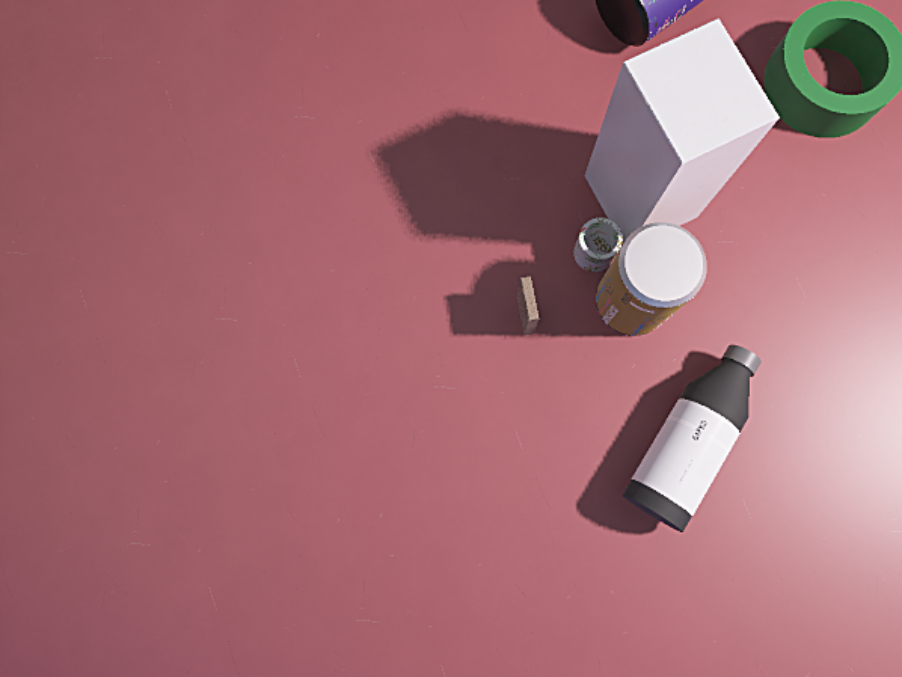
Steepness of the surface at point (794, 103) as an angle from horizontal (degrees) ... 90 degrees
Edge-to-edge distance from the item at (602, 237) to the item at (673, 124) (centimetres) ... 0.8 cm
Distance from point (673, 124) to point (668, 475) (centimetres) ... 26.9 cm
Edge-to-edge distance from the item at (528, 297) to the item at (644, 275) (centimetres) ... 6.0 cm
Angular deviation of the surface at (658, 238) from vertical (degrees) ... 90 degrees
